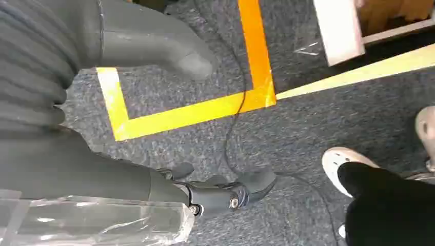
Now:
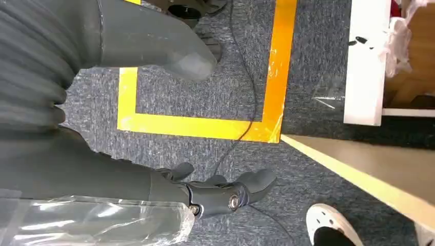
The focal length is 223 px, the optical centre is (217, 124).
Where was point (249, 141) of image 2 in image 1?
[247, 111]
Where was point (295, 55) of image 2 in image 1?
[266, 17]
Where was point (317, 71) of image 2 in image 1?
[290, 26]
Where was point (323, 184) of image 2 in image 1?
[329, 129]
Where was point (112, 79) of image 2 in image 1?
[95, 93]
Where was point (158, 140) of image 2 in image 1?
[160, 139]
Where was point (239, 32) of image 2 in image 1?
[206, 10]
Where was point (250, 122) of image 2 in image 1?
[243, 93]
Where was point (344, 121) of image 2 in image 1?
[330, 64]
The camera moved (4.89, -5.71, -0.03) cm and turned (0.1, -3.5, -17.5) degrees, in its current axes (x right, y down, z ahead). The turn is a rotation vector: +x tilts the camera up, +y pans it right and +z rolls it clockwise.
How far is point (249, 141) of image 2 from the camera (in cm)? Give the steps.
Same point in image 1: (247, 111)
Lens distortion: small
Corrected for the turn = (247, 111) rotated by (-0.1, 3.5, 17.5) degrees = (263, 123)
Parallax in y = 123 − 141 = -18 px
Pixels from centre = 123 − 124 = -1 px
Depth = (focal length × move down − pixels from centre × move ahead) / parallax = (223 × (-5.71) − (-1) × (-0.03)) / (-18) = (-1273.33 − 0.03) / (-18) = -1273.36 / (-18) = 70.7 cm
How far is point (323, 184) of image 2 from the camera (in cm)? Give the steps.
Same point in image 1: (329, 129)
Lens distortion: small
Corrected for the turn = (329, 129) rotated by (-0.1, 3.5, 17.5) degrees = (339, 166)
Parallax in y = 166 − 184 = -18 px
Pixels from centre = 166 − 124 = 42 px
Depth = (focal length × move down − pixels from centre × move ahead) / parallax = (223 × (-5.71) − 42 × (-0.03)) / (-18) = (-1273.33 − (-1.26)) / (-18) = -1272.07 / (-18) = 70.7 cm
